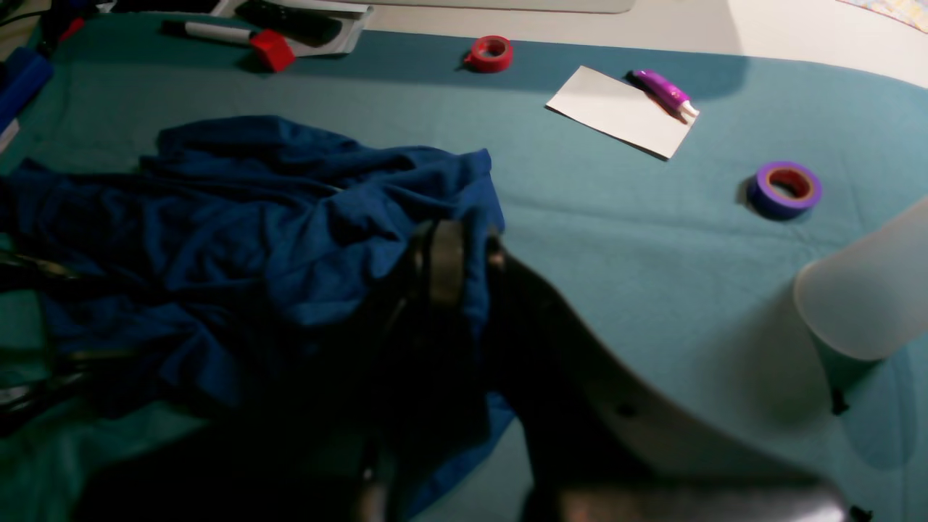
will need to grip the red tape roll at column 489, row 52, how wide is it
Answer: 5.0cm
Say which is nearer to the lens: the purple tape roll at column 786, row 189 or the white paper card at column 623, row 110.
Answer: the purple tape roll
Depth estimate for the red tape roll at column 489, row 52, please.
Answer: 45.5cm
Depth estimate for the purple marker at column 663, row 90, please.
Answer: 40.1cm
